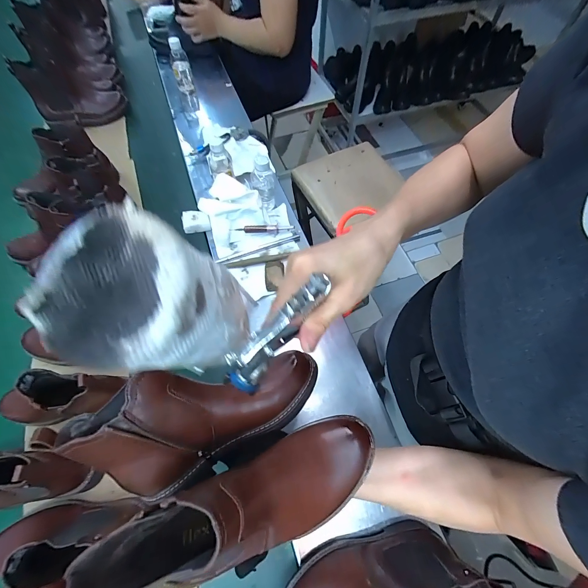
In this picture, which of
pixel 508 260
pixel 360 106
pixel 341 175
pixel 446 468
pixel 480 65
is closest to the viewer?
pixel 508 260

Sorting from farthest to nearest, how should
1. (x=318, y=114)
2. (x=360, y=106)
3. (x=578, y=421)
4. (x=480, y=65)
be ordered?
(x=480, y=65)
(x=360, y=106)
(x=318, y=114)
(x=578, y=421)

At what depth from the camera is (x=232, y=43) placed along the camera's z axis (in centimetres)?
108.5

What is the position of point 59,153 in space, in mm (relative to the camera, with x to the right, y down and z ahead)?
(-559, -329, 702)

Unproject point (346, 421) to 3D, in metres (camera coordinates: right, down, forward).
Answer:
(0.059, 0.146, 0.310)

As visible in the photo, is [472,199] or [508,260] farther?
[472,199]

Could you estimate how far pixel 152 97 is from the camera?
1.069 m

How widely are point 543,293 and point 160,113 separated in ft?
4.036

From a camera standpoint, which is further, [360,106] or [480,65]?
[480,65]

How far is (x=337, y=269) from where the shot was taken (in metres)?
0.222

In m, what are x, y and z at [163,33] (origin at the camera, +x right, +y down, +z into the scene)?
(-0.490, -0.971, 1.129)

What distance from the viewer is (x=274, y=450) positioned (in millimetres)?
282

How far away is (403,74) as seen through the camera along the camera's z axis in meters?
1.730

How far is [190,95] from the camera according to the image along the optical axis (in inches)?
40.89

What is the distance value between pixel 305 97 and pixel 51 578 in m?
1.578

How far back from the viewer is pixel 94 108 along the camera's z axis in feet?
3.193

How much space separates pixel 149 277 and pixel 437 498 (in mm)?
349

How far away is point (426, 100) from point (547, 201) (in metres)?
1.923

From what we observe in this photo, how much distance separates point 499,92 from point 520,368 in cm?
236.3

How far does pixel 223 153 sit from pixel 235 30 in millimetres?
663

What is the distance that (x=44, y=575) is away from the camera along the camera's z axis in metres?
0.329

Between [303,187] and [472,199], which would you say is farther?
[303,187]

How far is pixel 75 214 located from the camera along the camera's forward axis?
1.924ft
